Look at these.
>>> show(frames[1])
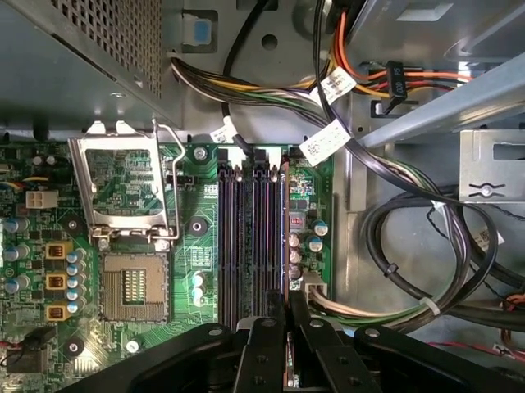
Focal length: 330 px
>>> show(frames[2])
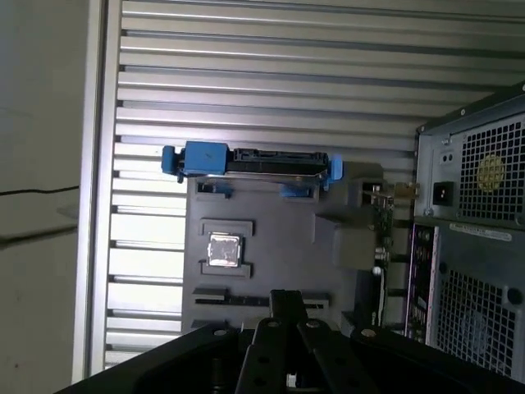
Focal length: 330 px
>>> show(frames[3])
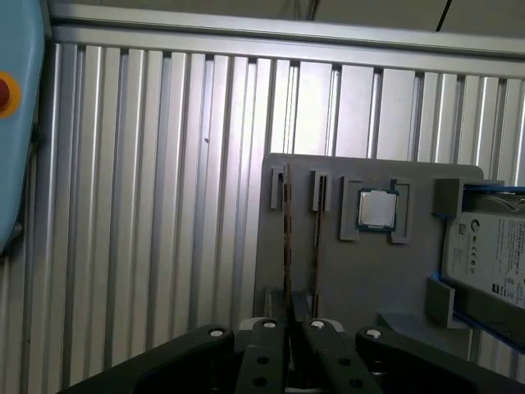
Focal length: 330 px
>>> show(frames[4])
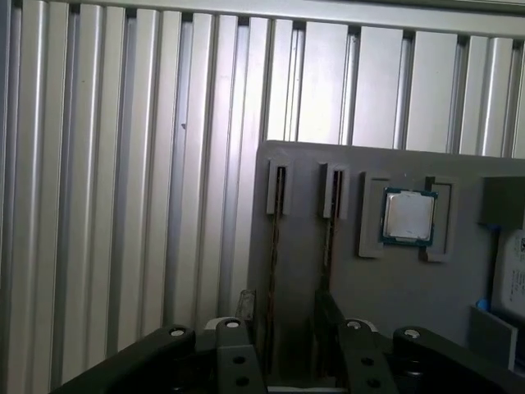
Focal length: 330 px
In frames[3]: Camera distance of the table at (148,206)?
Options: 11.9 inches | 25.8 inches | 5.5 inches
11.9 inches
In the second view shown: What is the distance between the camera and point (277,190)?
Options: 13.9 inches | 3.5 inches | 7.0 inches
13.9 inches
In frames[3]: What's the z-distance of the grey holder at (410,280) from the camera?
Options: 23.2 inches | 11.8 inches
11.8 inches
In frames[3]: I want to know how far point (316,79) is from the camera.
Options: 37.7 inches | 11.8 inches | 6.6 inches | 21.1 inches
11.8 inches
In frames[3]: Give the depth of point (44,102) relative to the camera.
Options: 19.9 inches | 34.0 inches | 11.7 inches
11.7 inches
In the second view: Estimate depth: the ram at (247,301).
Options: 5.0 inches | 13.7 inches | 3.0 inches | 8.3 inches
13.7 inches
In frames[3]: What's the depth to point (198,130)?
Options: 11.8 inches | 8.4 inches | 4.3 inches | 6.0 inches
11.8 inches
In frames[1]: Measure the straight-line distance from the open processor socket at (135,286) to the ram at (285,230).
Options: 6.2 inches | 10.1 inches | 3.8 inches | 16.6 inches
3.8 inches
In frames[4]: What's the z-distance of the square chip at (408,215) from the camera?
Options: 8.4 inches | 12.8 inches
8.4 inches
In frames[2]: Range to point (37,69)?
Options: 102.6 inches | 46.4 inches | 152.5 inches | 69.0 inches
46.4 inches
